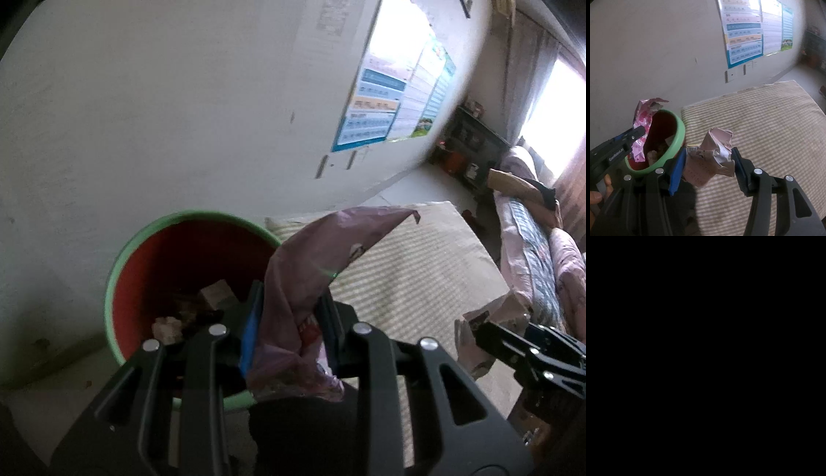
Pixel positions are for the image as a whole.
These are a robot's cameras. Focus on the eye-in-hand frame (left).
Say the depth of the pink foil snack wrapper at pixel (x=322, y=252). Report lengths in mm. 111
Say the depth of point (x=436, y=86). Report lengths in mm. 887
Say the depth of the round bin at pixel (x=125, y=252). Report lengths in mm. 227
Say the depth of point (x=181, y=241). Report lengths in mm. 297
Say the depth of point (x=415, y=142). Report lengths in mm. 1235
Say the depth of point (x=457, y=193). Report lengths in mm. 1723
